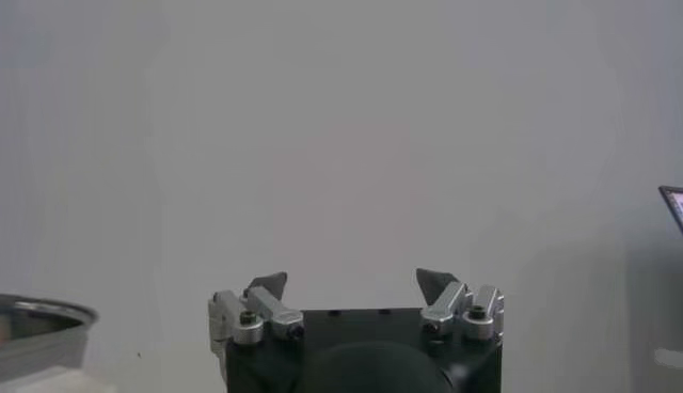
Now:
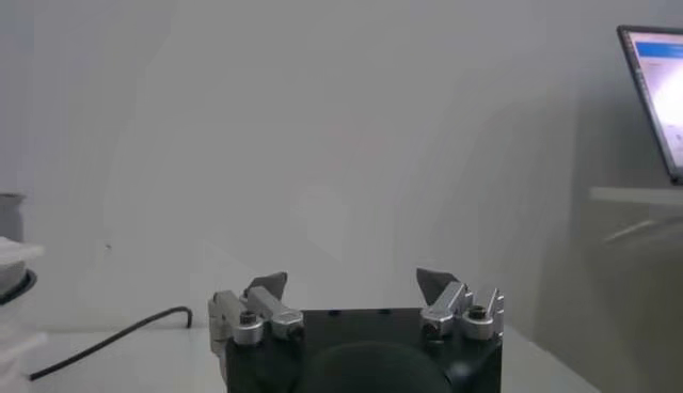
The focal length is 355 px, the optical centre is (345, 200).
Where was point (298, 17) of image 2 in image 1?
[357, 154]
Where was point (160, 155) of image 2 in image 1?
[211, 266]
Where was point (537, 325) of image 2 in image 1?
out of view
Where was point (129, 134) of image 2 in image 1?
[186, 243]
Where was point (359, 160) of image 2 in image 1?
[403, 291]
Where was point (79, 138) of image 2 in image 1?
[140, 243]
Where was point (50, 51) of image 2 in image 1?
[137, 165]
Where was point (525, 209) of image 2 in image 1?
[578, 361]
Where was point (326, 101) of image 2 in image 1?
[375, 230]
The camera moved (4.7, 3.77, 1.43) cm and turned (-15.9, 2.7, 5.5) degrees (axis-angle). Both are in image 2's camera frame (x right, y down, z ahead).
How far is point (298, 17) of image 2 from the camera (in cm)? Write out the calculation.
In image 1: (357, 154)
Lens distortion: small
Corrected for the turn = (357, 154) rotated by (15.9, -2.7, -5.5) degrees = (331, 47)
Disparity in x = 331 - 298 = 33 px
Pixels from centre = 331 - 345 = -14 px
Depth = (focal length × move right - pixels from centre × move ahead) / disparity = (355 × 4.7 - (-14) × 1.43) / 33 = (1668.5 - (-20.02)) / 33 = 1688.52 / 33 = 51.2 cm
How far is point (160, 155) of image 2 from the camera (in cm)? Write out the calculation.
In image 1: (211, 266)
Lens distortion: small
Corrected for the turn = (211, 266) rotated by (15.9, -2.7, -5.5) degrees = (196, 180)
Disparity in x = 196 - 160 = 36 px
Pixels from centre = 196 - 345 = -149 px
Depth = (focal length × move right - pixels from centre × move ahead) / disparity = (355 × 4.7 - (-149) × 1.43) / 36 = (1668.5 - (-213.07)) / 36 = 1881.57 / 36 = 52.3 cm
